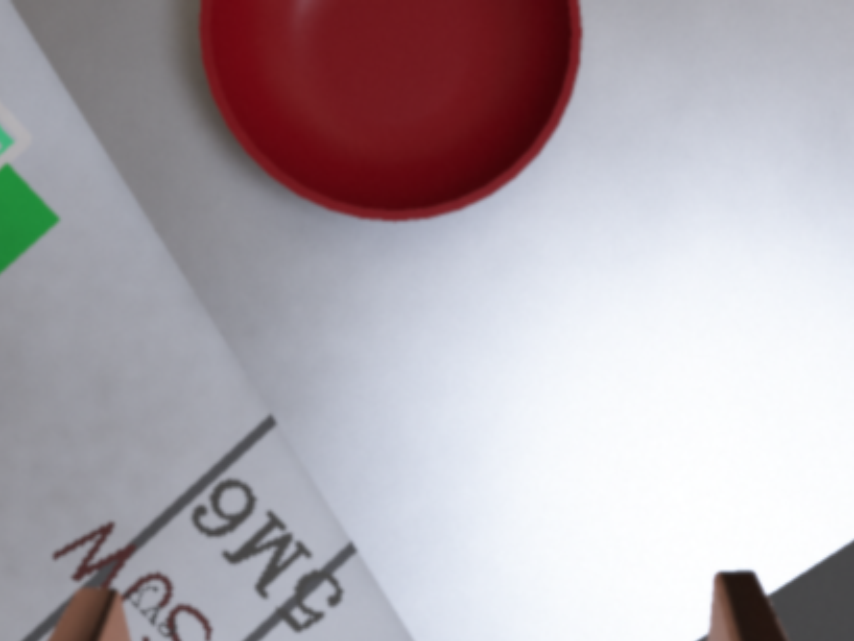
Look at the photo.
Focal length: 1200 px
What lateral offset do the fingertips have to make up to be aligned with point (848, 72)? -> 123 millimetres to the right
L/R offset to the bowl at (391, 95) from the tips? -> 19 millimetres to the left
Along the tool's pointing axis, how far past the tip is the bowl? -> 246 millimetres
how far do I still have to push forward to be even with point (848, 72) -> 262 millimetres
